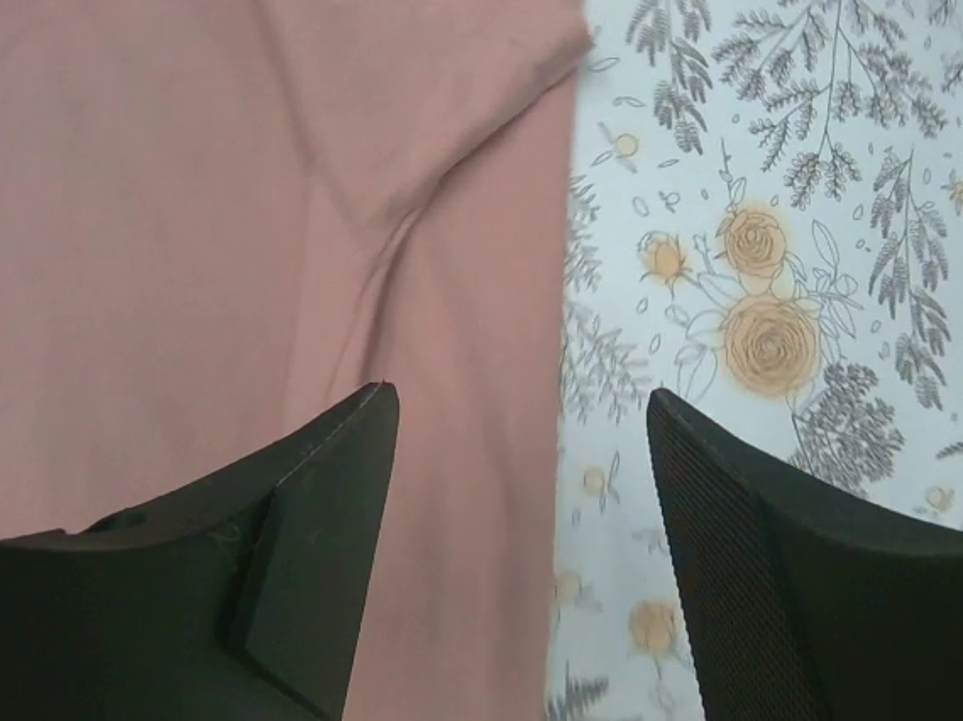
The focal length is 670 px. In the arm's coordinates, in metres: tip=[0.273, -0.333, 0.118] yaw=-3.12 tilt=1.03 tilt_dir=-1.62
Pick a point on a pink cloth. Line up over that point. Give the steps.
Pink cloth: at (241, 93)
Going straight down, the gripper lands at: (487, 408)
Error right in the image ≈ -0.095 m
Error up in the image ≈ 0.117 m
Image right, in the arm's axes = (cos(yaw), sin(yaw)) = (cos(-3.12), sin(-3.12)) = (-1.000, -0.022)
Image up, in the arm's axes = (-sin(yaw), cos(yaw)) = (0.022, -1.000)
Move = error right * image right + error up * image up = -0.095 * (-1.000, -0.022) + 0.117 * (0.022, -1.000) = (0.098, -0.115) m
New position = tip + move = (0.273, -0.333) + (0.098, -0.115) = (0.371, -0.448) m
Distance to move = sqrt(0.098^2 + (-0.115)^2) = 0.151 m
Already lined up (within 0.02 m)? 0.151 >= 0.02, so no
